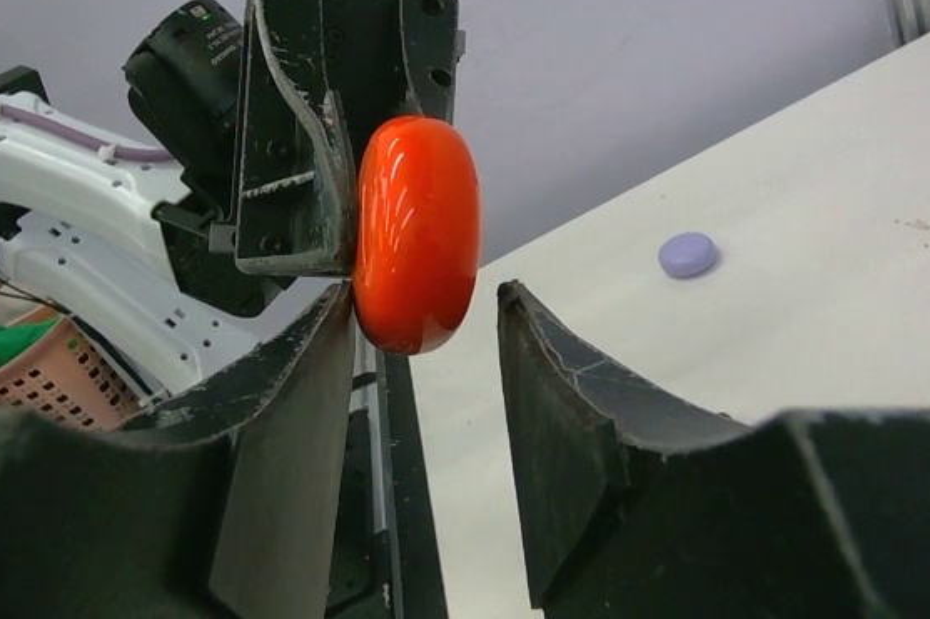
Work out how far left or right the red disc at pixel (419, 189) is from the claw.
Left: 0.1 cm.
